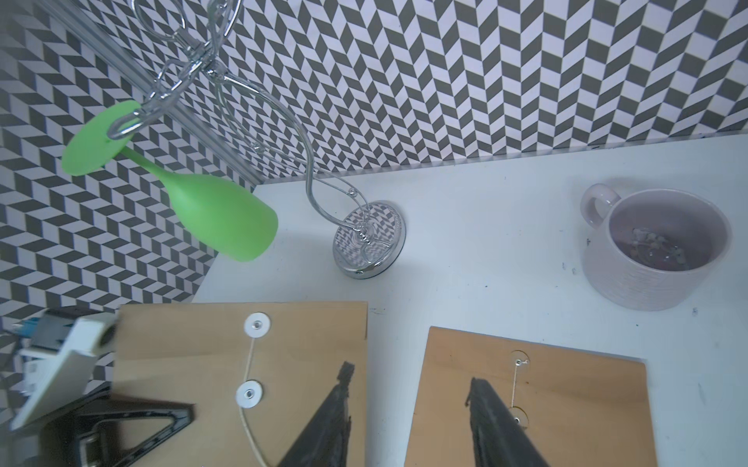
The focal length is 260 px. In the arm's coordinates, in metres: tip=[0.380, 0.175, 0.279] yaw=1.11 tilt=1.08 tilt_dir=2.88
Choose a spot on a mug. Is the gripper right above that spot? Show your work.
Mug: at (648, 278)
Going straight down, the gripper lands at: (476, 417)
Gap right in the image ≈ 0.179 m
Gap up in the image ≈ 0.100 m
Image right, in the arm's axes = (cos(yaw), sin(yaw)) = (cos(1.11), sin(1.11)) = (0.445, 0.896)
Image up, in the arm's axes = (-sin(yaw), cos(yaw)) = (-0.896, 0.445)
Move = gap right · image right + gap up · image up = 0.179 · (0.445, 0.896) + 0.100 · (-0.896, 0.445) = (-0.010, 0.205) m
New position = tip + move = (0.380, 0.175) + (-0.010, 0.205) = (0.370, 0.380) m
Distance to move = √((-0.010)² + 0.205²) = 0.205 m
Lined up (within 0.02 m)? 0.205 ≥ 0.02, so no
